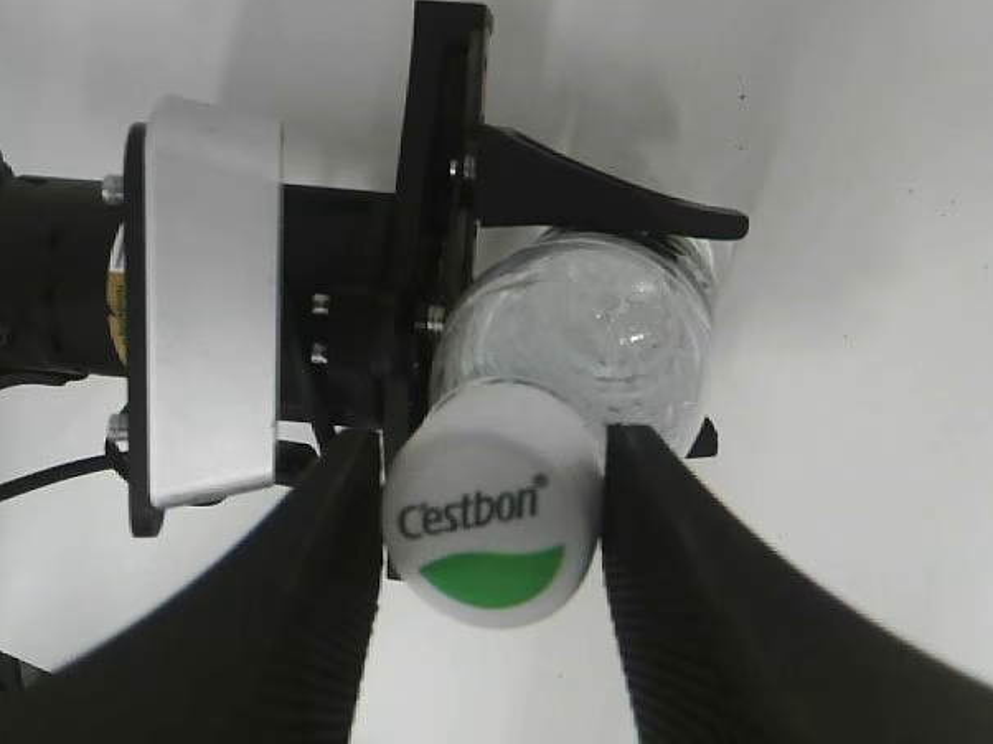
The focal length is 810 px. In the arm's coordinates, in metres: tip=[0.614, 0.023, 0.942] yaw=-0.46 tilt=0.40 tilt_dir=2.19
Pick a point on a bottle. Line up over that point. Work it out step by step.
Bottle: at (578, 339)
Where the gripper would land: (496, 487)
Offset right in the image ~ 0.001 m
Offset up in the image ~ 0.012 m
Image right, in the arm's axes = (cos(yaw), sin(yaw)) = (cos(-0.46), sin(-0.46)) = (0.896, -0.444)
Image up, in the arm's axes = (-sin(yaw), cos(yaw)) = (0.444, 0.896)
Move = offset right * image right + offset up * image up = 0.001 * (0.896, -0.444) + 0.012 * (0.444, 0.896) = (0.006, 0.010) m
Goal = tip + move = (0.614, 0.023) + (0.006, 0.010) = (0.620, 0.033) m
Length of the move = sqrt(0.006**2 + 0.010**2) = 0.012 m
Lined up before the move (within 0.02 m)? 0.012 < 0.02, so yes
